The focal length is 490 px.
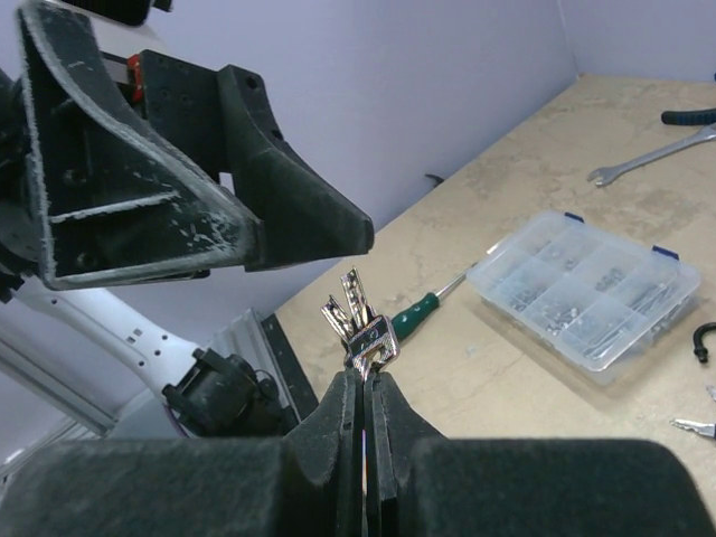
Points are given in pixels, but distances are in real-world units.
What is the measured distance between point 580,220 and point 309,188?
43.9 cm

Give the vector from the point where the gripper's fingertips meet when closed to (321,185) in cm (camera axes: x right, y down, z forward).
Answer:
(-1.7, -6.2, 5.1)

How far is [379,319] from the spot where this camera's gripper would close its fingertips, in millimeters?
14

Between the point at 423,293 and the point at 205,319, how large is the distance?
15.39 inches

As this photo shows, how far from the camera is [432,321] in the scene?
60.9 centimetres

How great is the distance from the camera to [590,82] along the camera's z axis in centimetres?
83.7

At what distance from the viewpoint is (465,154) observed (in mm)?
879

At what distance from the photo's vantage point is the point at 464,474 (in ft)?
0.104

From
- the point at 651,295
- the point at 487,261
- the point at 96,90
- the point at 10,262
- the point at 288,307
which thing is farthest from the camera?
the point at 288,307

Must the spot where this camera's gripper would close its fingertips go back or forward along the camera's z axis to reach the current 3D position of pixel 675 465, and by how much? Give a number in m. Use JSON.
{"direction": "back", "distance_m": 0.116}

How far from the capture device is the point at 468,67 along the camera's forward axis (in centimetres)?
81.6

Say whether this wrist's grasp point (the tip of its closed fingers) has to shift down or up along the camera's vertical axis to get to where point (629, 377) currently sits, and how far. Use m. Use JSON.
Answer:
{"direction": "down", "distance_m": 0.070}

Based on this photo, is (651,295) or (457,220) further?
(457,220)

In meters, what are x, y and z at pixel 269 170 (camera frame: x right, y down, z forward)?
(-0.039, -0.042, 0.213)

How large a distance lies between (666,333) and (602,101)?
484mm

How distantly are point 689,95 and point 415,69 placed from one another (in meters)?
0.402

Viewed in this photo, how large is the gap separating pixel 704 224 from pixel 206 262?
0.549m

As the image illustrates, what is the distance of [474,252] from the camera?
66.5 cm

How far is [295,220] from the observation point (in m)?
0.205

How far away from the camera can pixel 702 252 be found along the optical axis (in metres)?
0.482

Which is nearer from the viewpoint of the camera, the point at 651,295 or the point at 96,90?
the point at 96,90

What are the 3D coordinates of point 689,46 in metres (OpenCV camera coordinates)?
(0.471, -0.315, 0.671)

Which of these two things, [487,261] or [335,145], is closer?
[487,261]

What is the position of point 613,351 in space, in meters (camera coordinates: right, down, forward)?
(0.224, 0.073, 0.415)

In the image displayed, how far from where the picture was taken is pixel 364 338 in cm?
15.1

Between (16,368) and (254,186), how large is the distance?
2.229 feet

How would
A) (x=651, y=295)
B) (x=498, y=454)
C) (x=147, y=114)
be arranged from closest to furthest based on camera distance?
(x=498, y=454), (x=147, y=114), (x=651, y=295)
